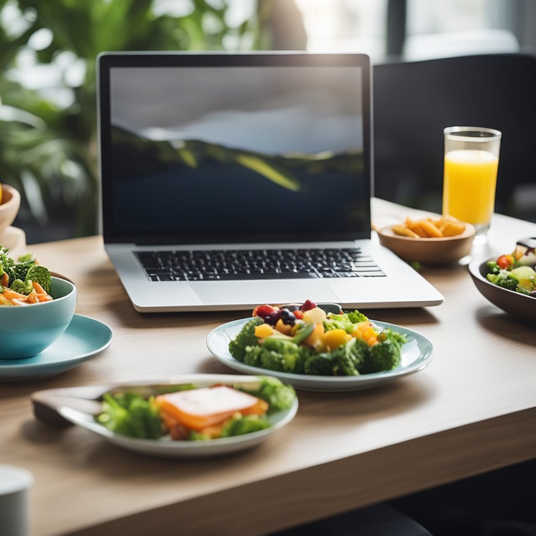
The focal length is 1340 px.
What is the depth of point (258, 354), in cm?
121.7
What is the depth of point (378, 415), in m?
1.174
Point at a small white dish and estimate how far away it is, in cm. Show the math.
Location: (184, 446)
Opposite edges: (60, 413), (290, 421)
Size in pixels = sqrt((290 - 60)^2 + (421 - 413)^2) = 230 px
True size: about 18.8 cm
Depth = focal length * true size / size in pixels = 1340 * 18.8 / 230 = 109.5 cm
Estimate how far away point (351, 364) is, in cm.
119.4
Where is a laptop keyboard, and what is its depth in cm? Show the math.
Location: (256, 264)
Opposite edges: (141, 264), (376, 264)
Size in pixels = 376 - 141 = 235 px
True size: about 26.5 cm
Depth = focal length * true size / size in pixels = 1340 * 26.5 / 235 = 151.1 cm
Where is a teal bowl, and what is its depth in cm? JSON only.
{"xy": [11, 323], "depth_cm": 121.5}
